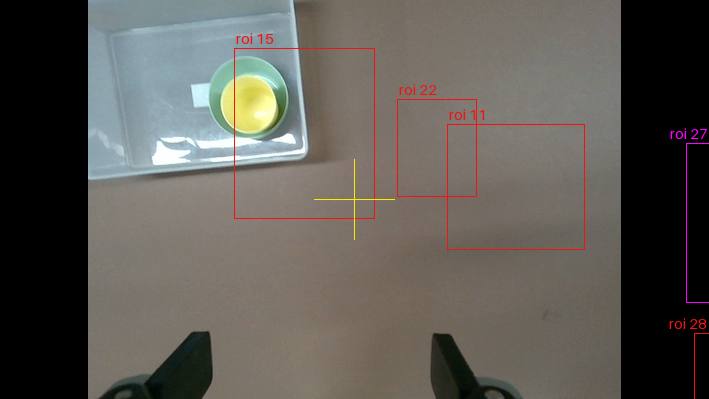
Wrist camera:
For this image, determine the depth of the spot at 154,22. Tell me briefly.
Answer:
It's about 0.571 meters away.
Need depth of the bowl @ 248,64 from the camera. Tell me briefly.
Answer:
0.567 meters from the camera.
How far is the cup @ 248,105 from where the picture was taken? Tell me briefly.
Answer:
Estimated at 0.529 meters.
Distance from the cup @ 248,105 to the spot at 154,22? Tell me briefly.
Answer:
Estimated: 0.212 meters.
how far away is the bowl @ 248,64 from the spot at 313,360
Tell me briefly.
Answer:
Approximately 0.496 meters.
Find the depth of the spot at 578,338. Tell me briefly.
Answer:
That's 0.639 meters.
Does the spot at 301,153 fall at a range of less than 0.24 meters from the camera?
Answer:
No.
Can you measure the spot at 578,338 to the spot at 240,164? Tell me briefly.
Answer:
approx 0.634 meters
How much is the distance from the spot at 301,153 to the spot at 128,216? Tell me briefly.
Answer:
Around 0.318 meters.
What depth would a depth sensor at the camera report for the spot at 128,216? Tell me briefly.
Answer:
Somewhere near 0.608 meters.
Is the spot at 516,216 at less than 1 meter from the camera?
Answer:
Yes.
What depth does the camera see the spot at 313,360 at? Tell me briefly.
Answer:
0.635 meters.
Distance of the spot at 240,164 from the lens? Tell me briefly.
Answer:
Depth: 0.562 meters.
